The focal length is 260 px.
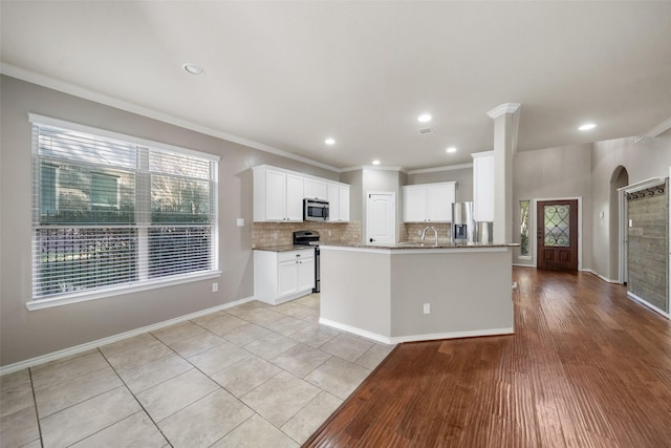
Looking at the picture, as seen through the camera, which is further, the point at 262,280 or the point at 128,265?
the point at 262,280

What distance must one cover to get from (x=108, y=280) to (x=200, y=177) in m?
1.62

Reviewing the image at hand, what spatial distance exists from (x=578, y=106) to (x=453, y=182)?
3002 mm

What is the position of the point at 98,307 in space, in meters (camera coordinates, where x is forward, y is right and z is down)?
(2.73, -2.51, 0.89)

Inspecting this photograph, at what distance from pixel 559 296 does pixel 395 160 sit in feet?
12.6

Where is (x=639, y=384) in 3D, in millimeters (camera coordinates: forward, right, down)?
(2047, 2408, 1273)

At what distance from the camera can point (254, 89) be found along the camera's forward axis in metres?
2.63

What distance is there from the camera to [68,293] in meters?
2.58

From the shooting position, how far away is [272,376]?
2195mm

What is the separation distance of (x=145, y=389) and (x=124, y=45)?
2.68 meters

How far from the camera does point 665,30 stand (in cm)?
181

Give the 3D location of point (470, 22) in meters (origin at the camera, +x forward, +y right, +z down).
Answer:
(1.74, 0.91, -1.35)

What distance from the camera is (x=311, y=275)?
15.3 ft

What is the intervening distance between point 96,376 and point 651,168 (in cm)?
756

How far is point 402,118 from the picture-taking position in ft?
11.0

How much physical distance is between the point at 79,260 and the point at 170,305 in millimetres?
1069

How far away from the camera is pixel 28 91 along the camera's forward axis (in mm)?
2377

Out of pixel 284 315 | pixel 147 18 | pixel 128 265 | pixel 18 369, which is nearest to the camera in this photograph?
pixel 147 18

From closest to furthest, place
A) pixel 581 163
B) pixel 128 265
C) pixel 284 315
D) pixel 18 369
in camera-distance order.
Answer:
pixel 18 369, pixel 128 265, pixel 284 315, pixel 581 163

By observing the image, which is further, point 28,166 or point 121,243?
point 121,243

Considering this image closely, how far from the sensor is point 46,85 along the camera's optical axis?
2.45 metres

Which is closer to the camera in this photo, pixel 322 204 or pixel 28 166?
pixel 28 166

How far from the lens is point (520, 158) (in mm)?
7340
